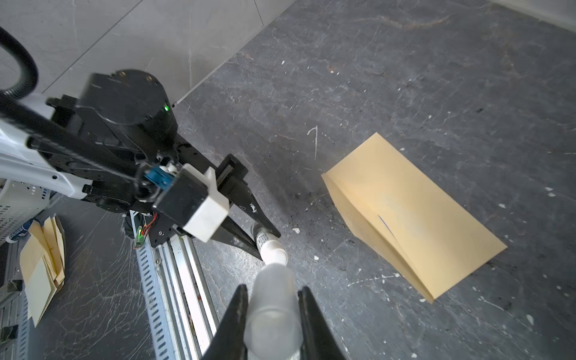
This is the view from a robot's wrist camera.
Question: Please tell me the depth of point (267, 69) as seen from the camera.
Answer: 50.4 cm

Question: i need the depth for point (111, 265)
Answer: 46.1 cm

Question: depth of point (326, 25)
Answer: 48.6 cm

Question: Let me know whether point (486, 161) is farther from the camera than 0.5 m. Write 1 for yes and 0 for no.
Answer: 0

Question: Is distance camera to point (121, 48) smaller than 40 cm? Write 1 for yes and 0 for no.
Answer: 0

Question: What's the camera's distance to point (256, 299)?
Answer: 8.1 cm

